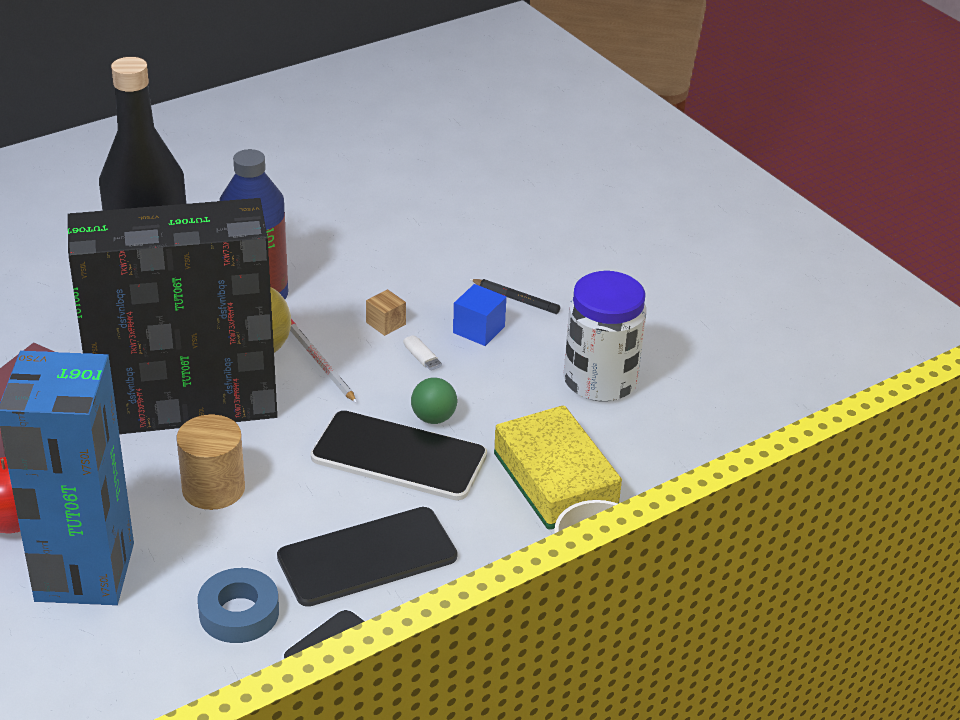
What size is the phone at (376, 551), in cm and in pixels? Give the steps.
True size ≈ 14.1 cm
Edges: (287, 579), (445, 531)
Size in the image = √((445 - 287)² + (579 - 531)²) = 165 px
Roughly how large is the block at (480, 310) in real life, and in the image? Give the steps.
True size ≈ 5.2 cm
Edges: (469, 339), (489, 290)
Size in the image = √((489 - 469)² + (339 - 290)²) = 53 px
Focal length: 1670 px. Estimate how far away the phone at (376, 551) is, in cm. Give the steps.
Distance = focal length × true size / size in the image = 1670 × 14.1 / 165 = 142.7 cm
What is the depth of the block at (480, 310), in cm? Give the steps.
Distance = focal length × true size / size in the image = 1670 × 5.2 / 53 = 163.8 cm
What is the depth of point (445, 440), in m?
1.514
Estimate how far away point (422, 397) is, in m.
1.517
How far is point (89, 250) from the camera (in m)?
1.390
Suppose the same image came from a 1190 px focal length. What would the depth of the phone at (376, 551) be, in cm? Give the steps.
Distance = focal length × true size / size in the image = 1190 × 14.1 / 165 = 101.7 cm
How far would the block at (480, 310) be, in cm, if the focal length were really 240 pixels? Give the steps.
Distance = focal length × true size / size in the image = 240 × 5.2 / 53 = 23.5 cm
